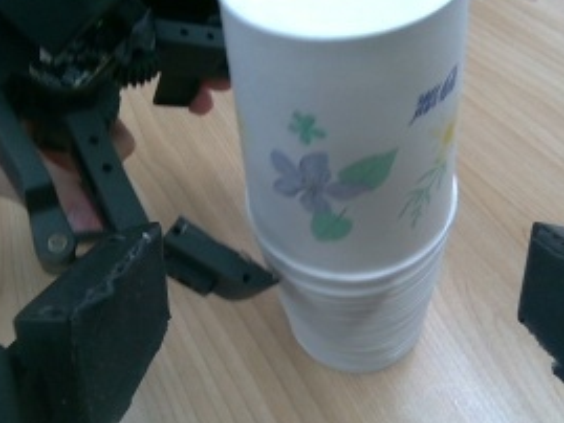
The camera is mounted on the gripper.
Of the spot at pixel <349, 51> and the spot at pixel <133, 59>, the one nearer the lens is the spot at pixel <349, 51>.
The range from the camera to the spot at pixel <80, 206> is 15cm.
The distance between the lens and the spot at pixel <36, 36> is 14cm.
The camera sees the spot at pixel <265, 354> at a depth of 24cm.
